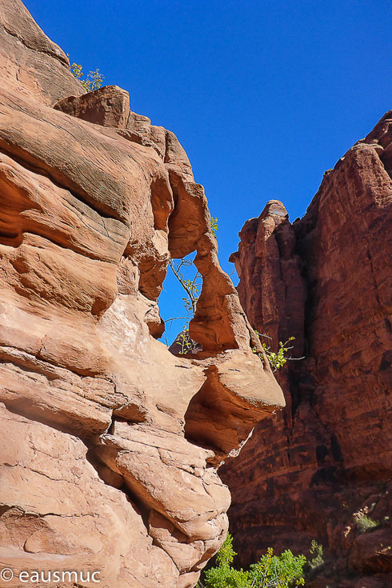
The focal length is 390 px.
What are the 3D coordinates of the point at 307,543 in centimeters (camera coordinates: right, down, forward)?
(543, 1215, 1914)

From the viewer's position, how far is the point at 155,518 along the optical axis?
443 cm

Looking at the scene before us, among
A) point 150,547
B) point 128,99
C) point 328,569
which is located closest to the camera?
point 150,547

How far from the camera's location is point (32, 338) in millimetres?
3723

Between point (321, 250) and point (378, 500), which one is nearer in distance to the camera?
point (378, 500)

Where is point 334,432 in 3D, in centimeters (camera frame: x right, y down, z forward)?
(798, 795, 2259)

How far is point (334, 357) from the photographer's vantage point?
80.8 ft

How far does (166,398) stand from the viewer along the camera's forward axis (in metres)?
5.31

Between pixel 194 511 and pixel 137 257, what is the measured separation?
354 cm

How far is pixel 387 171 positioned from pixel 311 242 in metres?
7.32

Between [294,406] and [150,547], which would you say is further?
[294,406]

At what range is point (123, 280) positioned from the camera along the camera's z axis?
220 inches

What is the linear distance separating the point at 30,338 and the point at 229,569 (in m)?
9.51

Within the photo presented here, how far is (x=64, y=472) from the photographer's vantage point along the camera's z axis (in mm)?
3646

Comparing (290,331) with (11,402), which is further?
(290,331)

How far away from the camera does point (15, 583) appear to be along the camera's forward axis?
118 inches

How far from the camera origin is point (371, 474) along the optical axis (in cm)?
1973

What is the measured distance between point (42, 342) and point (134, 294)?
210 centimetres

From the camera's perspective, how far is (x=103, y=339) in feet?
15.6

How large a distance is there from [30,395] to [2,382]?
285 mm

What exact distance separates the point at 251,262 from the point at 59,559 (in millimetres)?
30092

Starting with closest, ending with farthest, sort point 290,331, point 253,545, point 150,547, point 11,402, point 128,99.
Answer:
point 11,402, point 150,547, point 128,99, point 253,545, point 290,331

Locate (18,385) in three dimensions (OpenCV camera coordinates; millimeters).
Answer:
(-1594, 821, 3537)
